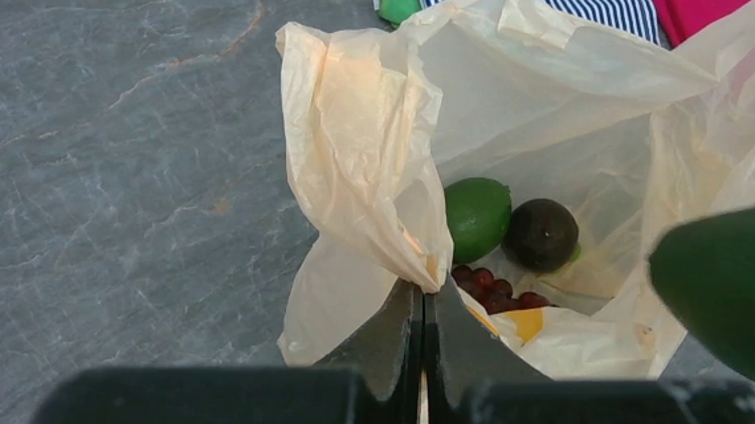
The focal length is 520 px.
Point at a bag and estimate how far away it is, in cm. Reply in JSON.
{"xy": [531, 97], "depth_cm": 28.1}
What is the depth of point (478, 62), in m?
0.25
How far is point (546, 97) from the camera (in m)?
0.28
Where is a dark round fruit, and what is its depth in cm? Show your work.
Pixel: (539, 243)
Edges: (526, 266), (557, 203)
Size in the image = √((557 - 526)² + (266 - 203)²) = 70 px
Actual size ≈ 6.0 cm
Distance from the camera = focal length · actual size / size in the image = 520 · 6.0 / 70 = 44.6 cm
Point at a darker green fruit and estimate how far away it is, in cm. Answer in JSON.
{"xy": [751, 280], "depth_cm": 14.1}
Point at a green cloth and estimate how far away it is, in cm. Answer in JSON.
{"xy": [399, 1], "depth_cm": 53.5}
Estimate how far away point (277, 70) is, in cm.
49.7
